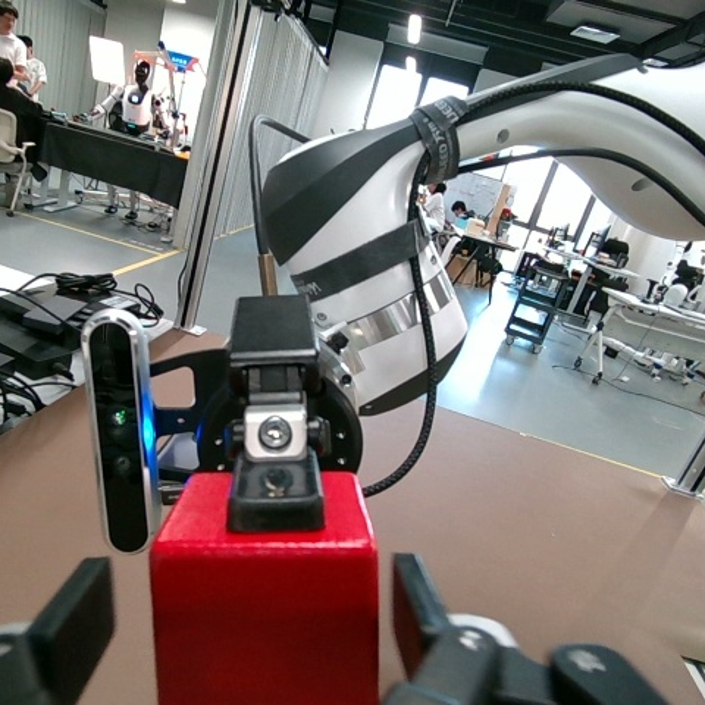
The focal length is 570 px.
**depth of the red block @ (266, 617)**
Roughly 14 cm.

